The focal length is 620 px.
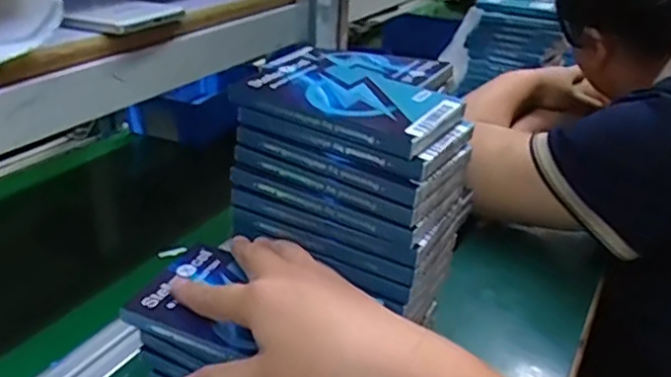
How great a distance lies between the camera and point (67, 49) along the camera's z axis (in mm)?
411

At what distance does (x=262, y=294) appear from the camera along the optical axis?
303 millimetres

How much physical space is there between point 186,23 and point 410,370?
14.11 inches

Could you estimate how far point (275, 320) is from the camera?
11.48 inches

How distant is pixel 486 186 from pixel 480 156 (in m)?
0.033

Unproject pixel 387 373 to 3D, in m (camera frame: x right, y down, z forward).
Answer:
(0.023, 0.081, 0.272)

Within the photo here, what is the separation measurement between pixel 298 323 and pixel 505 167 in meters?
0.386

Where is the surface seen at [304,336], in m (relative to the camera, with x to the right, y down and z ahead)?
(-0.014, 0.067, 0.283)

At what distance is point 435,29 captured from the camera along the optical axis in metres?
1.265

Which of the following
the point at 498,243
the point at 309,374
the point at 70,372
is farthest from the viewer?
the point at 498,243

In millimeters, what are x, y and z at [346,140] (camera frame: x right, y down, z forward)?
(7, -28, 370)

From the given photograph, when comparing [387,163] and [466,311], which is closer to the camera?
[387,163]

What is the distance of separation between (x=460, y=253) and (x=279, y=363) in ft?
1.216

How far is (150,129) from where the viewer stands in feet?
2.764

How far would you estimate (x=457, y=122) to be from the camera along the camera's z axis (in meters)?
0.392

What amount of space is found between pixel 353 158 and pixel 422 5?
4.878ft

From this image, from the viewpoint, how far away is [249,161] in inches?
16.07

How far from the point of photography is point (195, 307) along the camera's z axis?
344 mm

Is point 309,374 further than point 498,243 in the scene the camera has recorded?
No

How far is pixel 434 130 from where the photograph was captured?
1.208 ft

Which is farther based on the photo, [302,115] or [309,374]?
[302,115]

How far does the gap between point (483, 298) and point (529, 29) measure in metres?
0.541

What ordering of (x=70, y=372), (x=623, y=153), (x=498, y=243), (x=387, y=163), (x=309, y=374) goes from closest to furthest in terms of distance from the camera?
(x=309, y=374), (x=387, y=163), (x=70, y=372), (x=623, y=153), (x=498, y=243)
